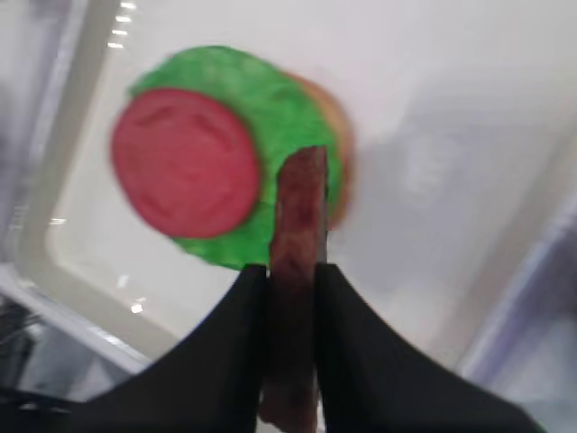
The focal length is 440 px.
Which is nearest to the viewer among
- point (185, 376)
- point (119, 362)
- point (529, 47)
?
point (185, 376)

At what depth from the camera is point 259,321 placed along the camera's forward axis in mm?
97

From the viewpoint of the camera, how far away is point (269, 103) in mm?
217

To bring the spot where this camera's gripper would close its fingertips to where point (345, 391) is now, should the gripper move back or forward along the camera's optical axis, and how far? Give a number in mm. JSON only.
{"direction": "back", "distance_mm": 51}

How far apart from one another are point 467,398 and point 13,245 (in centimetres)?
28.2

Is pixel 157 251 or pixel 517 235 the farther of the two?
pixel 157 251

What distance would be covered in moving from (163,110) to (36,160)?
0.087 m

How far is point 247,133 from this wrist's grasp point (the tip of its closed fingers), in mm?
114

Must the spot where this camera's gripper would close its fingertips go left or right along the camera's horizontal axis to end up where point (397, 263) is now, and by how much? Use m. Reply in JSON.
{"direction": "right", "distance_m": 0.061}

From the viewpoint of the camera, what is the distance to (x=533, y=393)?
0.825 ft

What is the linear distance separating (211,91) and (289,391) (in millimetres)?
158

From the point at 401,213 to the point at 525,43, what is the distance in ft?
0.338

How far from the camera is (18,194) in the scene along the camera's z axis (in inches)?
10.43

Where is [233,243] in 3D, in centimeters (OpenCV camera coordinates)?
(-3.1, 2.2, 23.9)

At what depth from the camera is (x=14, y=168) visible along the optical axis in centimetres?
27.7

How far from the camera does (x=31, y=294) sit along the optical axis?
0.281 meters

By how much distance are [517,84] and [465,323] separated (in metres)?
0.130

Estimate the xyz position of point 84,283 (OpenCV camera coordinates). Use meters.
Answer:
(-0.136, 0.053, 0.291)

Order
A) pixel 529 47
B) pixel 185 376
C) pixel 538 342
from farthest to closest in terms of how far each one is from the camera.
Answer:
pixel 538 342
pixel 529 47
pixel 185 376

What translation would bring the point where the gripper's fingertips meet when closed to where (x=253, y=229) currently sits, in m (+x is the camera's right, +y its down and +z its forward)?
(-0.019, -0.011, 0.111)

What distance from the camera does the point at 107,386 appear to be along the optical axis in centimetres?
30.3

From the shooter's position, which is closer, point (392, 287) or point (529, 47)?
point (529, 47)

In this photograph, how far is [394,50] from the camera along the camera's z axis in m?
0.228

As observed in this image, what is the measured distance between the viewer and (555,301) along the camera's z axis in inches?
9.42

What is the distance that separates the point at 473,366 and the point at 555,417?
2.29 inches

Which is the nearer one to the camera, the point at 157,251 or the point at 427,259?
the point at 427,259

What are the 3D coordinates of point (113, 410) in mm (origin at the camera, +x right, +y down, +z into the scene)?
(-22, 26, 56)
